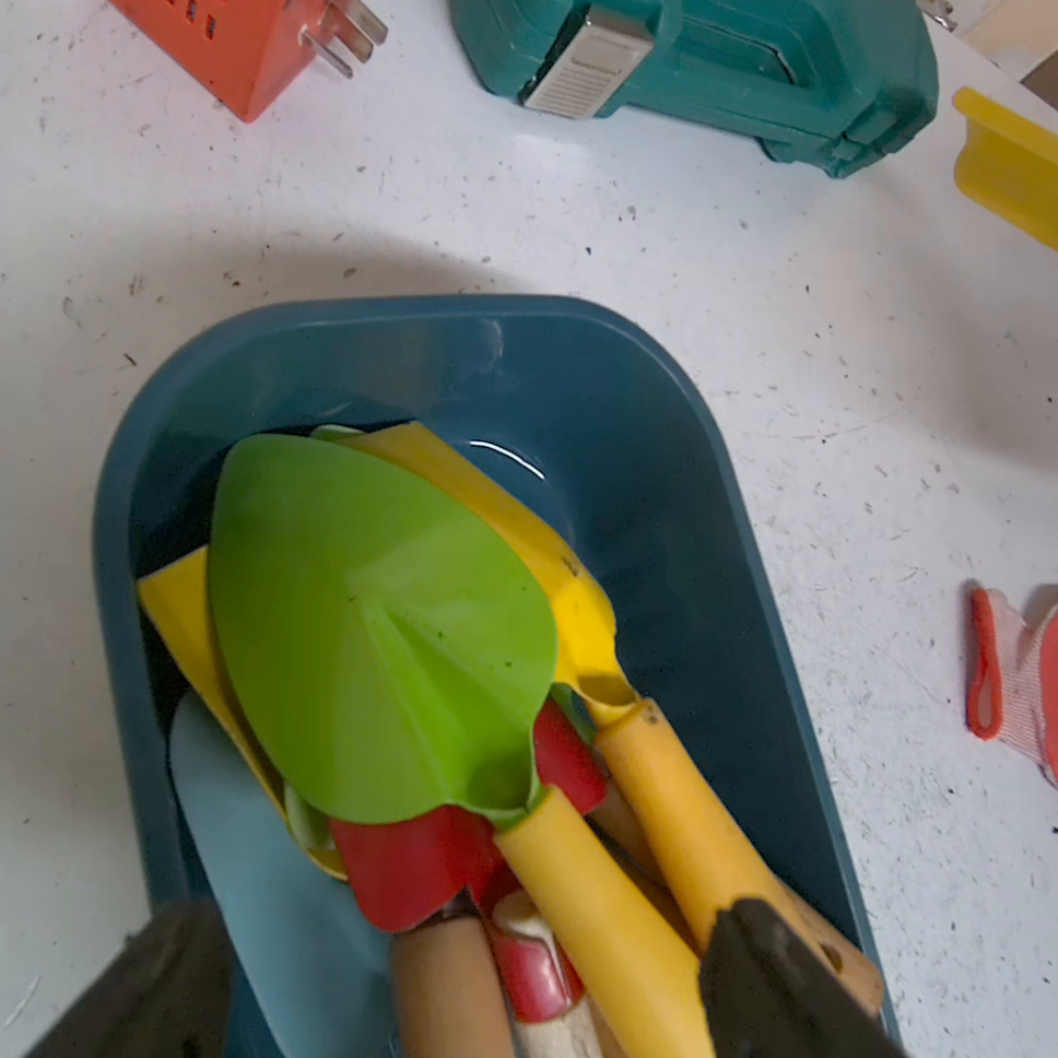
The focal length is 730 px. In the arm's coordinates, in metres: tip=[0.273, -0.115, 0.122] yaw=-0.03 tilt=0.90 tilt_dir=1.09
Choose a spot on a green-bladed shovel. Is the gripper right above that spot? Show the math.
Green-bladed shovel: pixel (379, 642)
Going straight down, the gripper lands at: (288, 866)
Offset right in the image: about 0.008 m
Offset up in the image: about 0.044 m
Image right, in the arm's axes = (cos(yaw), sin(yaw)) = (cos(-0.03), sin(-0.03)) = (1.000, -0.030)
Image up, in the arm's axes = (-sin(yaw), cos(yaw)) = (0.030, 1.000)
Move = offset right * image right + offset up * image up = 0.008 * (1.000, -0.030) + 0.044 * (0.030, 1.000) = (0.009, 0.044) m
Target = tip + move = (0.273, -0.115) + (0.009, 0.044) = (0.282, -0.071) m
Distance to move = sqrt(0.009^2 + 0.044^2) = 0.045 m
Lined up (within 0.02 m)? 0.045 >= 0.02, so no
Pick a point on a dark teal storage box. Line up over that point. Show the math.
Dark teal storage box: pixel (560, 356)
Going straight down, the gripper lands at: (288, 866)
Offset right in the image: about 0.066 m
Offset up in the image: about 0.130 m
Image right, in the arm's axes = (cos(yaw), sin(yaw)) = (cos(-0.03), sin(-0.03)) = (1.000, -0.030)
Image up, in the arm's axes = (-sin(yaw), cos(yaw)) = (0.030, 1.000)
Move = offset right * image right + offset up * image up = 0.066 * (1.000, -0.030) + 0.130 * (0.030, 1.000) = (0.070, 0.128) m
Target = tip + move = (0.273, -0.115) + (0.070, 0.128) = (0.343, 0.013) m
Distance to move = sqrt(0.070^2 + 0.128^2) = 0.146 m
Lined up already (within 0.02 m)? 0.146 >= 0.02, so no
